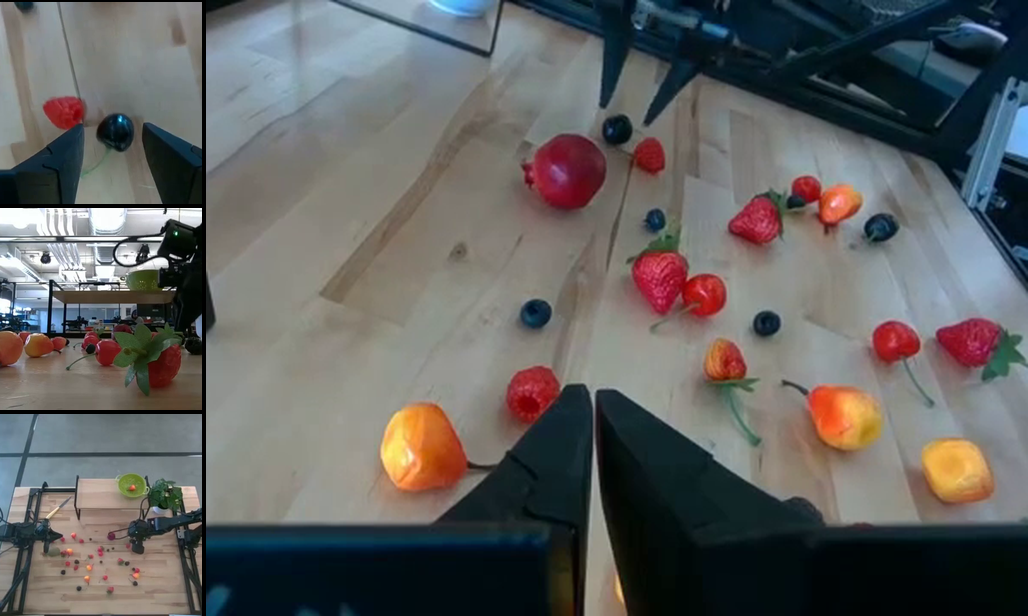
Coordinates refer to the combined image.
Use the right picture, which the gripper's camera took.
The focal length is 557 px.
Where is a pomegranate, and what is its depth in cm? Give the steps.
Location: (568, 173)
Opposite edges: (541, 197), (594, 144)
Apparent size = sqrt((594 - 541)^2 + (197 - 144)^2) = 75 px
True size: about 5.0 cm
Distance = focal length * true size / apparent size = 557 * 5.0 / 75 = 37.1 cm
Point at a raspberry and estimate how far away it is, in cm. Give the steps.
Location: (531, 392)
Opposite edges: (509, 412), (552, 369)
Apparent size = sqrt((552 - 509)^2 + (412 - 369)^2) = 61 px
True size: about 2.7 cm
Distance = focal length * true size / apparent size = 557 * 2.7 / 61 = 24.7 cm
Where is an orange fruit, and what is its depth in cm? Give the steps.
Location: (420, 446)
Opposite edges: (392, 417), (451, 486)
Apparent size = sqrt((451 - 392)^2 + (486 - 417)^2) = 91 px
True size: about 3.5 cm
Distance = focal length * true size / apparent size = 557 * 3.5 / 91 = 21.4 cm
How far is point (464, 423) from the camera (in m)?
0.248
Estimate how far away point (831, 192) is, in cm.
48.2
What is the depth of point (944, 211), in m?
0.545
